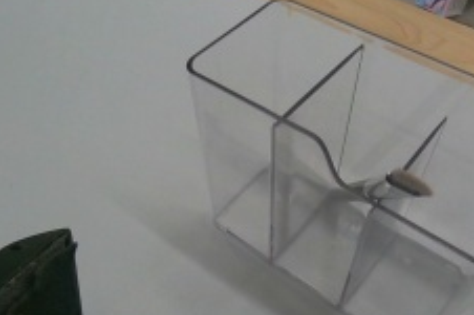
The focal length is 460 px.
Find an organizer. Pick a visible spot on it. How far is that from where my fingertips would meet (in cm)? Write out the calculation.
Where the fingertips would meet: at (291, 250), depth ≈ 11.2 cm
Organizer: at (414, 164), depth ≈ 16.8 cm
Forward = object depth − fingertip depth = 16.8 − 11.2 = 5.6 cm
Right of the fingertips ≈ 5.0 cm
Down from the fingertips ≈ -2.8 cm
Straight-line distance = √(forward² + right² + down²) = √(5.6² + 5.0² + (-2.8)²) = 8.0 cm
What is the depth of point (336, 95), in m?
0.185
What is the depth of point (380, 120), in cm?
20.4
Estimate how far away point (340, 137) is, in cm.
21.6
